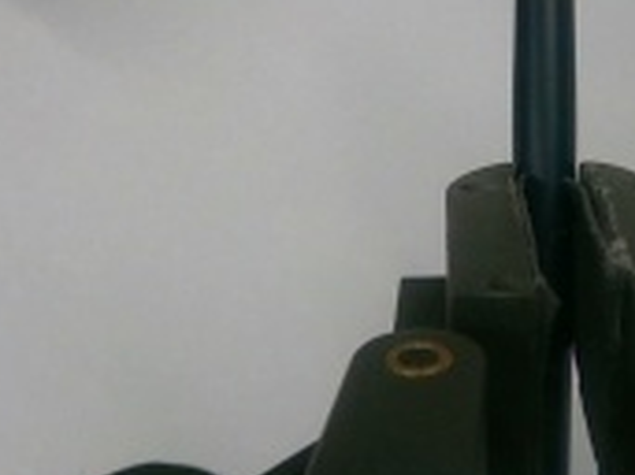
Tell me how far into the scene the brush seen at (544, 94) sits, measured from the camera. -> 88mm.
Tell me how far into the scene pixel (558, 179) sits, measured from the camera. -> 89mm.
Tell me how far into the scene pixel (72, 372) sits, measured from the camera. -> 187mm.
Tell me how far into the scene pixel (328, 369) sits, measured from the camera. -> 167mm.
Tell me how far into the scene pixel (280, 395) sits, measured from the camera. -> 168mm.
